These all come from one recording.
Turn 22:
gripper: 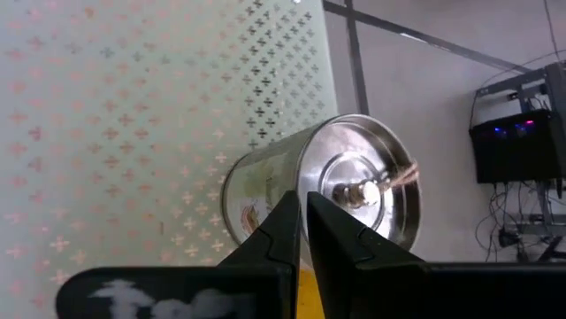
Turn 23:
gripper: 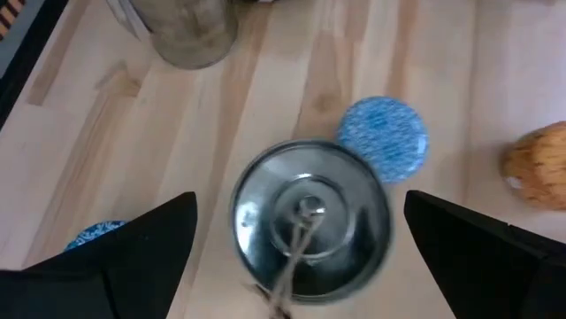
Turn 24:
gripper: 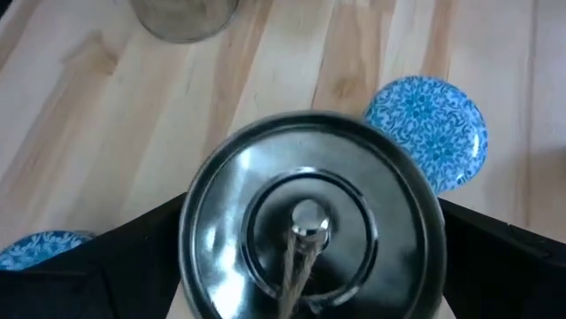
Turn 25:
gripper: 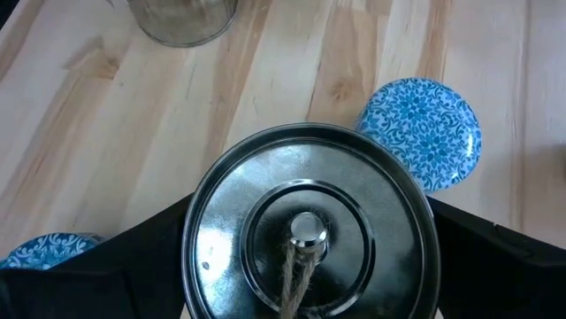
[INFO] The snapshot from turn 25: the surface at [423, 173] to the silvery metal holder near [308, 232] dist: 9 cm
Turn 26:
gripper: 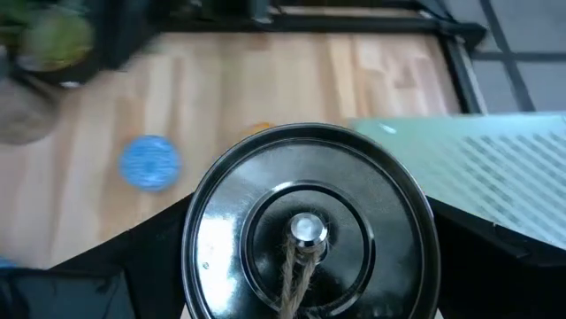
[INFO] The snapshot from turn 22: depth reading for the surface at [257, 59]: 22 cm
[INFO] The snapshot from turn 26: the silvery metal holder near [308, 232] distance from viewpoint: 8 cm
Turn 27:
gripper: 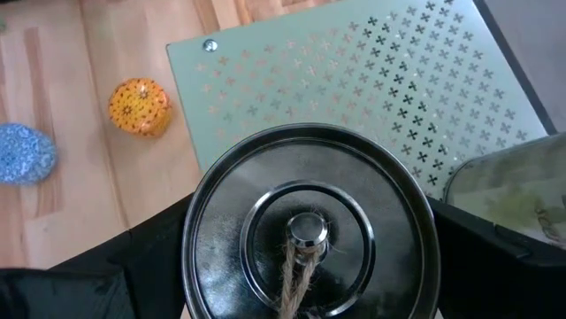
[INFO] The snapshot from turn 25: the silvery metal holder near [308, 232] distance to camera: 8 cm
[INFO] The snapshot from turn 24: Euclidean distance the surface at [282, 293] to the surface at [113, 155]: 15 cm
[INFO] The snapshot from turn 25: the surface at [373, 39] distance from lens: 21 cm
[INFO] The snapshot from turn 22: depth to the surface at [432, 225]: 189 cm
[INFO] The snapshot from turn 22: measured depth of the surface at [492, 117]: 249 cm
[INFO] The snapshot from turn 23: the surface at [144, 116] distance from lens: 23 cm
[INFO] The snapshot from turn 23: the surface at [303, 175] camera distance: 14 cm
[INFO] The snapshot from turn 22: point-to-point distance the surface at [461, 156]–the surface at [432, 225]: 67 cm
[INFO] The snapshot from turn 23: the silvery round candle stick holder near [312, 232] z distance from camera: 13 cm
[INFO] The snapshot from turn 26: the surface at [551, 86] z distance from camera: 155 cm
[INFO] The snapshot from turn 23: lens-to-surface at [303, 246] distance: 13 cm
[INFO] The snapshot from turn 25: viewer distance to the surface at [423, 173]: 14 cm
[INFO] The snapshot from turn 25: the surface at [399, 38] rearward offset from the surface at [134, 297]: 14 cm
